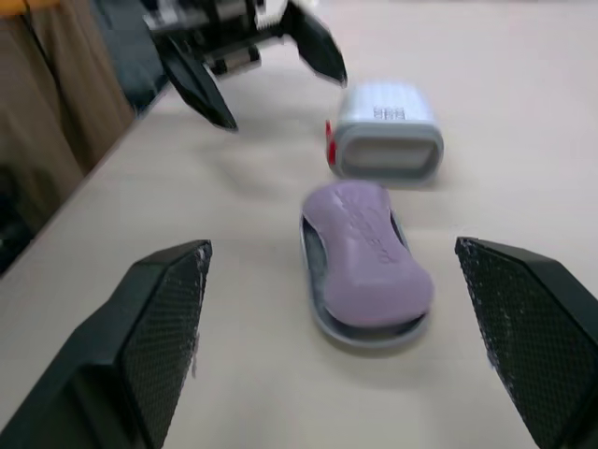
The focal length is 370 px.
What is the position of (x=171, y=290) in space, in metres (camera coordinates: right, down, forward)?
(-0.026, 0.013, 0.073)

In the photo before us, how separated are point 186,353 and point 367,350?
0.098 meters

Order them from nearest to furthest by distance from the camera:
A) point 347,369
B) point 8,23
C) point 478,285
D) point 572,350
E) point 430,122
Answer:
point 572,350 < point 478,285 < point 347,369 < point 430,122 < point 8,23

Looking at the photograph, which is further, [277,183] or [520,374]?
[277,183]

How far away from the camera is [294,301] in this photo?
17.7cm

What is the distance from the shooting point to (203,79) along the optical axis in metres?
0.217

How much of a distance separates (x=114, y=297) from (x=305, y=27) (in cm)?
24.4

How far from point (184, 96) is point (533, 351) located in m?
0.225

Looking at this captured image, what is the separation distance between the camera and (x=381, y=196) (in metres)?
0.188

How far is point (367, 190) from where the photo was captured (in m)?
0.190

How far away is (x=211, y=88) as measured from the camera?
8.57 inches

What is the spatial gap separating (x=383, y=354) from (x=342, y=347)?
1.8cm

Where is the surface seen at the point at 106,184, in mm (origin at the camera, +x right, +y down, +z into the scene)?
(-134, -29, 249)

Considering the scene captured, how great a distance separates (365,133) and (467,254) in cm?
13.3

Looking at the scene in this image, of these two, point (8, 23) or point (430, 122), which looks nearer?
point (430, 122)

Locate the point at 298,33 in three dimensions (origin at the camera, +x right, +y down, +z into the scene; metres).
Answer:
(-0.002, -0.138, 0.257)

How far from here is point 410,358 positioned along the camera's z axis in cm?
15.4

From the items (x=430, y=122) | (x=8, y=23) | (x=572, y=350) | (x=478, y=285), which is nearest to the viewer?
(x=572, y=350)

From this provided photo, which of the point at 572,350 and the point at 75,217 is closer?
the point at 572,350

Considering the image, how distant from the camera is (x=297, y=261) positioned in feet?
0.641

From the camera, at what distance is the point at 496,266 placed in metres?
0.083

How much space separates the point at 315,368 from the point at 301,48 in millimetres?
221

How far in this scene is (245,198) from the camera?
0.230 metres
